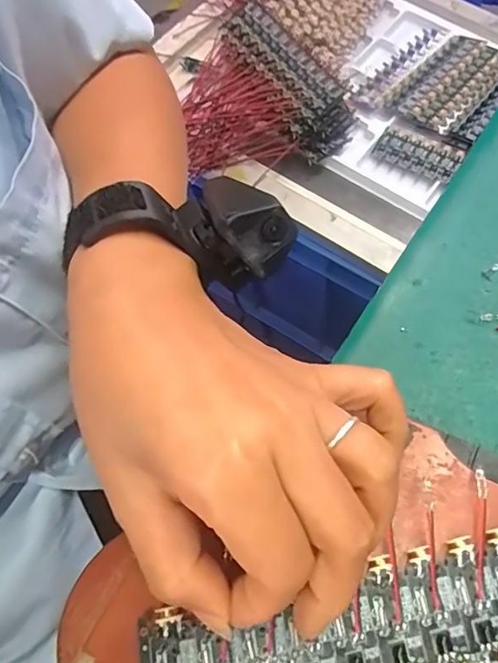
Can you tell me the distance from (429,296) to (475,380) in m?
0.055

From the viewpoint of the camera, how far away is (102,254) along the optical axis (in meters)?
0.209

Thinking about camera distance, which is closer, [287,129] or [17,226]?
[17,226]

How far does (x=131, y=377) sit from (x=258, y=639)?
10.5 centimetres

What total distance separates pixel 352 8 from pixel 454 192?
424 mm

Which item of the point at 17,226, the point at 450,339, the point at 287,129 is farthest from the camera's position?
the point at 287,129

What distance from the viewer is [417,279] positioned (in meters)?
0.280

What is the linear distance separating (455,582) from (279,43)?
0.549 metres

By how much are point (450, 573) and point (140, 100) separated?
0.280 m

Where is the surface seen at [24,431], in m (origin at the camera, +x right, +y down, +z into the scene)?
(-0.098, 0.045, 0.248)

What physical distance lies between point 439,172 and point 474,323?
1.068 ft

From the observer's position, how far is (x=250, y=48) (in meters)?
0.561

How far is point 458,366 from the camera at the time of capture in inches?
10.05

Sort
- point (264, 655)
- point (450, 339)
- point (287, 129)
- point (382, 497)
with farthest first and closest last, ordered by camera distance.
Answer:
1. point (287, 129)
2. point (450, 339)
3. point (264, 655)
4. point (382, 497)

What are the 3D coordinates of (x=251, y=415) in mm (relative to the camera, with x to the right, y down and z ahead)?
(2, 26, 157)

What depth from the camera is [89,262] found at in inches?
8.31

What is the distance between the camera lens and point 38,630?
313mm

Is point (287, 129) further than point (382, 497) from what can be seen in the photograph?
Yes

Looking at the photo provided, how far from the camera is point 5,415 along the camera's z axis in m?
0.236

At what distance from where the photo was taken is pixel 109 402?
0.174 meters

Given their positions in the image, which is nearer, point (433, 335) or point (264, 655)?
point (264, 655)

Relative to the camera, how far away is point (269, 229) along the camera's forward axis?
213 millimetres

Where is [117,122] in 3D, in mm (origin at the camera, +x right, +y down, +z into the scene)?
(-65, -109, 280)
